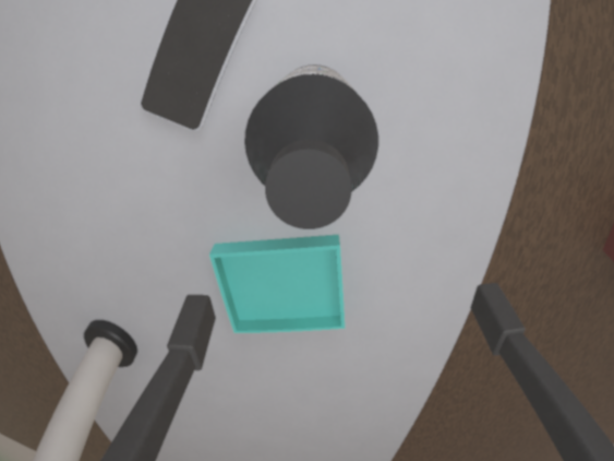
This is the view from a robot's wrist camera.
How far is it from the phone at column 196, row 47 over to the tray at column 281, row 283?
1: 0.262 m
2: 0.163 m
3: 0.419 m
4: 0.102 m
1
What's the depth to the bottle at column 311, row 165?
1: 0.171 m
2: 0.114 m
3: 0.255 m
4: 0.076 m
2
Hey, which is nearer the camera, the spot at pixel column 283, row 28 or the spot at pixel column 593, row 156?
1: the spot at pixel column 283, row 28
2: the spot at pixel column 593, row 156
1
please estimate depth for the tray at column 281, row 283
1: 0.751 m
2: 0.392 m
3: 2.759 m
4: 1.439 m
2
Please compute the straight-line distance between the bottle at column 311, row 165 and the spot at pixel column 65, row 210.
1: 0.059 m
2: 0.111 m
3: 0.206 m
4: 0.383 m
4
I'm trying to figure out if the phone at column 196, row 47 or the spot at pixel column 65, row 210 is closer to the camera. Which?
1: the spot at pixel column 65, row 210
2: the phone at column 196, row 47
2
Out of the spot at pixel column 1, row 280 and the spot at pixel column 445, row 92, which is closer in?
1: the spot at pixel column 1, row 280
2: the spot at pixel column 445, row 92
2
